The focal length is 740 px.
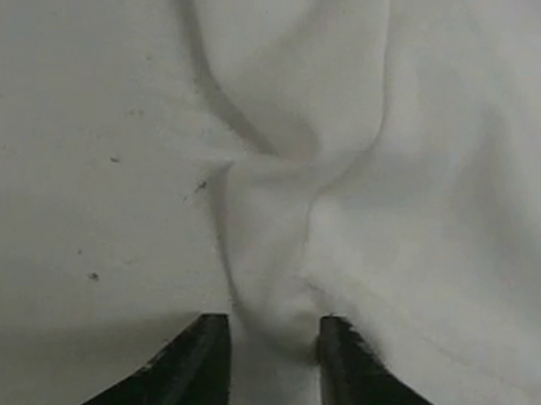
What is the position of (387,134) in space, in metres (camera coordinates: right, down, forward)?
(0.026, -0.015, 0.161)

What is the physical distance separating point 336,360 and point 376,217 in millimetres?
52

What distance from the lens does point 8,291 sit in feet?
0.477

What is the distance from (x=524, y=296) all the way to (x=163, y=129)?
90mm

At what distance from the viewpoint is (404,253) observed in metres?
0.161

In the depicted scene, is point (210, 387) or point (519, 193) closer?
point (210, 387)

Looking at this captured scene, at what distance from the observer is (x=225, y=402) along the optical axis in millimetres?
150

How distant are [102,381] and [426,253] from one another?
7.5cm

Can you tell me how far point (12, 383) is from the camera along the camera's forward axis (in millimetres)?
145

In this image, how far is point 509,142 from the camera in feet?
0.548

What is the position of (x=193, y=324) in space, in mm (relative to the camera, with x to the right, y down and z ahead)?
(-15, 23, 139)

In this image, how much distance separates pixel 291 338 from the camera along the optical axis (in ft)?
0.512

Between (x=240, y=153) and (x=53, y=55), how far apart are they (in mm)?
42

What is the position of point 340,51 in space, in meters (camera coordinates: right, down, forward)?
(0.015, -0.032, 0.159)

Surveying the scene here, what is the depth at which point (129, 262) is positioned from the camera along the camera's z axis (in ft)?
0.493

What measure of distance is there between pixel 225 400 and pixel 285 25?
0.079 meters

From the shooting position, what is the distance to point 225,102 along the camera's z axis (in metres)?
0.155

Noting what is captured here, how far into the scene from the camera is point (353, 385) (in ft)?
0.334

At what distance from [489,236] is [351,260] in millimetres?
33

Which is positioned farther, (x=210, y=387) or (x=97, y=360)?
(x=97, y=360)
